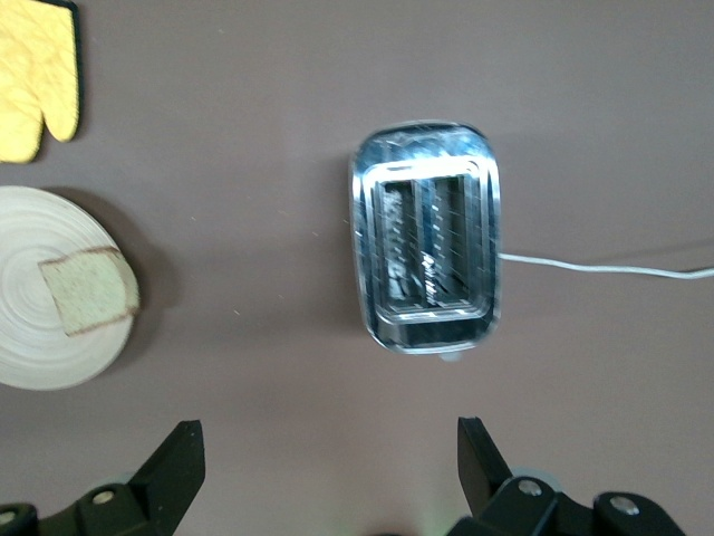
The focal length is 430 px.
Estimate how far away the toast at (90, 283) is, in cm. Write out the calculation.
Real size ≈ 11.1 cm
Edges: (80, 251), (104, 325)
Size in the image = √((104 − 80)² + (325 − 251)²) = 78 px
Distance = focal length × real size / size in the image = 430 × 11.1 / 78 = 61.2 cm
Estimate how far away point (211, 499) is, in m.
0.727
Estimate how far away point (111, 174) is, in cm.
63.1
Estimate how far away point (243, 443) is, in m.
0.707
